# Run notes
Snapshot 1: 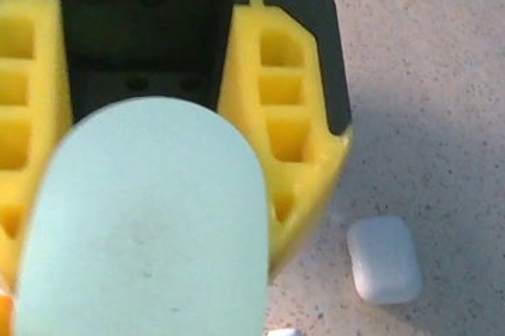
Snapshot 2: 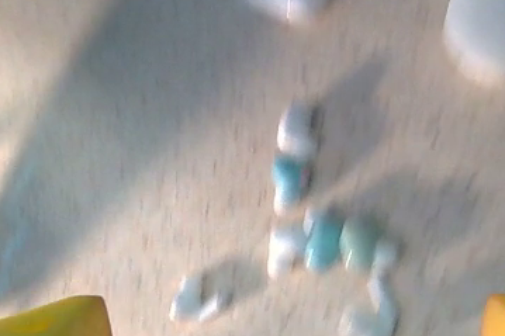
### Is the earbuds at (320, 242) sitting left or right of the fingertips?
right

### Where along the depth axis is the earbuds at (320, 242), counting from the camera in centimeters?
24.4

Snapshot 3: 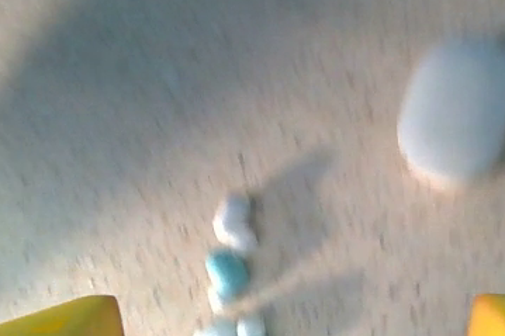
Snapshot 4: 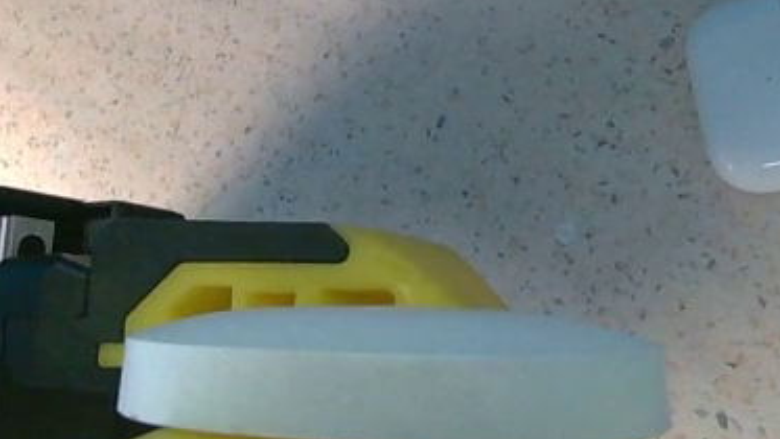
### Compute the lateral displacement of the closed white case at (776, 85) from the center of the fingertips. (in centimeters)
right by 11.5

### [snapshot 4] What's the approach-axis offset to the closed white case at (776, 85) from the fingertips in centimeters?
14.5

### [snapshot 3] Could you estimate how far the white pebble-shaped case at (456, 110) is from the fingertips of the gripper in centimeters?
13.8

